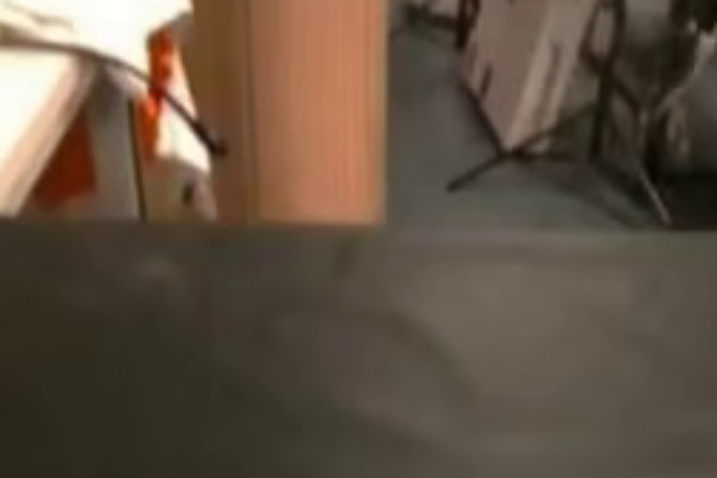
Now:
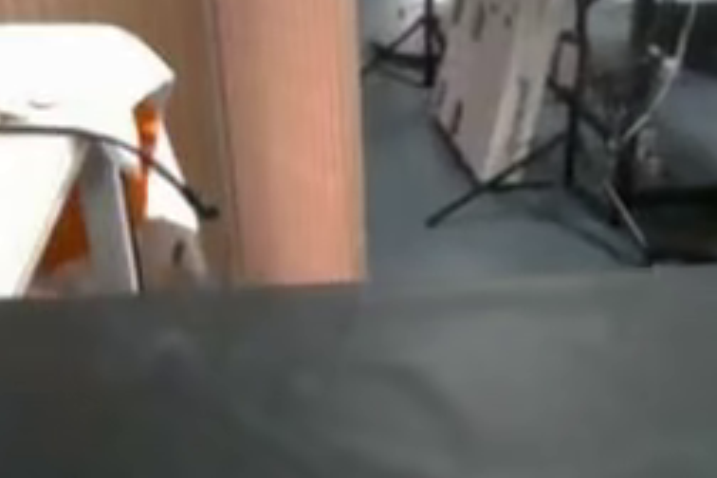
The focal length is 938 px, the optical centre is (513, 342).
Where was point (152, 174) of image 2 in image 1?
[164, 108]
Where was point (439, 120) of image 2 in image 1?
[468, 83]
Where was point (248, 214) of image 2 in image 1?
[265, 161]
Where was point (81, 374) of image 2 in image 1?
[55, 299]
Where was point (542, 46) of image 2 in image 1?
[577, 13]
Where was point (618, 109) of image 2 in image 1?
[651, 82]
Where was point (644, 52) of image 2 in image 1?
[682, 27]
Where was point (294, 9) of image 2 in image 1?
out of view
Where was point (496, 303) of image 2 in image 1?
[510, 255]
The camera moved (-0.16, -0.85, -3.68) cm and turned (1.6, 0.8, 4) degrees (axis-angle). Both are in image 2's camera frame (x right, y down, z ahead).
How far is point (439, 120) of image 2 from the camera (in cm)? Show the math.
In image 1: (468, 83)
Lens distortion: small
Without the rotation = (468, 83) rotated by (-1.6, -0.8, -4) degrees = (438, 115)
Disparity in y = 115 − 120 = -5 px, too small to triangulate
Estimated depth ≈ 307.8 cm
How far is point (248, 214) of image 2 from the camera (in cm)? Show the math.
In image 1: (265, 161)
Lens distortion: small
Without the rotation = (265, 161) rotated by (-1.6, -0.8, -4) degrees = (241, 206)
Disparity in y = 206 − 214 = -8 px, too small to triangulate
Estimated depth ≈ 182.2 cm
